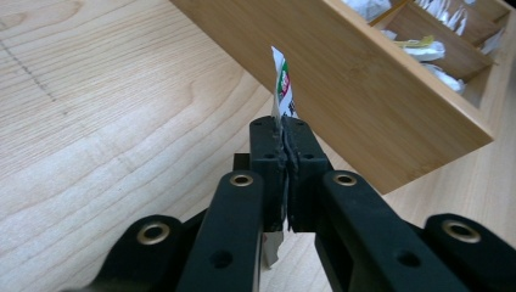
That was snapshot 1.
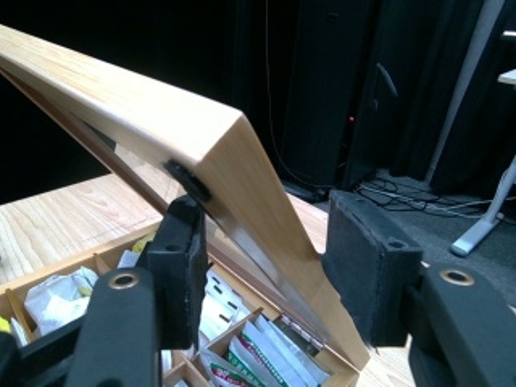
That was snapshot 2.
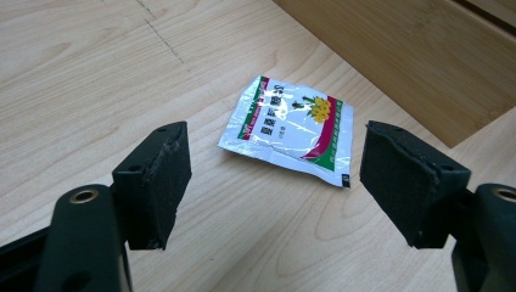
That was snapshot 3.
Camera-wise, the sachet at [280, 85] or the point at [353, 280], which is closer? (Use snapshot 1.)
the point at [353, 280]
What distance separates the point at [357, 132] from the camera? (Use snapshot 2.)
roughly 173.2 centimeters
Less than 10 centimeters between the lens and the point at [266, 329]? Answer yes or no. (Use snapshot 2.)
no
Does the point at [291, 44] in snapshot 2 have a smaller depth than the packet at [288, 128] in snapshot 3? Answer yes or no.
no
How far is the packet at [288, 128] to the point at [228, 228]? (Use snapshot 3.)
roughly 7.2 centimeters
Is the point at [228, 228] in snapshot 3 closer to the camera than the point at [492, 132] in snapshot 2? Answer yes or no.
yes
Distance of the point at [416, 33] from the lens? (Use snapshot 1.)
roughly 18.3 centimeters
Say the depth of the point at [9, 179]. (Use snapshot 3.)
roughly 14.8 centimeters
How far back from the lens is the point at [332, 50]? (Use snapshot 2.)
roughly 157.4 centimeters
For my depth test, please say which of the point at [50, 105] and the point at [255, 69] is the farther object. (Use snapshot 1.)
the point at [255, 69]
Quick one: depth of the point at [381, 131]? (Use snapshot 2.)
roughly 190.7 centimeters
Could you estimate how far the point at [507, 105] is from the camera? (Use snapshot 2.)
roughly 179.7 centimeters
